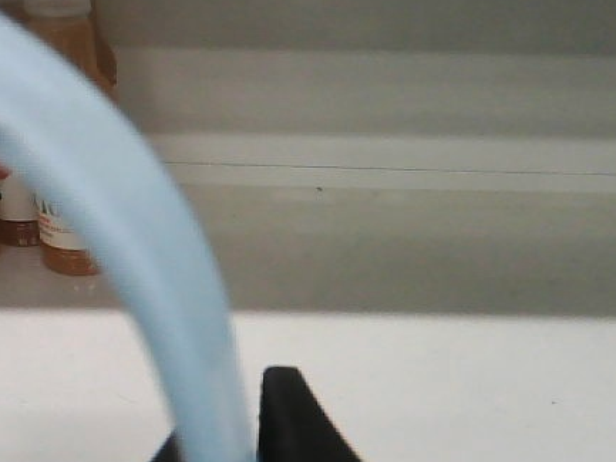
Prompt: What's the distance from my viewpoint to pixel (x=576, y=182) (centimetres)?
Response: 67.1 centimetres.

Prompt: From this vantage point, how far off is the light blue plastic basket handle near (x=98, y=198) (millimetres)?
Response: 73 millimetres.

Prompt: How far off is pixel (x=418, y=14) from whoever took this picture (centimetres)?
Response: 58.9 centimetres.

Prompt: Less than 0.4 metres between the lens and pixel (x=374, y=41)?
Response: No.

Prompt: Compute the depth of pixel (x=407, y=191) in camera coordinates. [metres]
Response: 0.646 metres.

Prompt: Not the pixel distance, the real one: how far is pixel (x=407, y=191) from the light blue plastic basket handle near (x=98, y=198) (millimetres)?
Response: 584 millimetres.

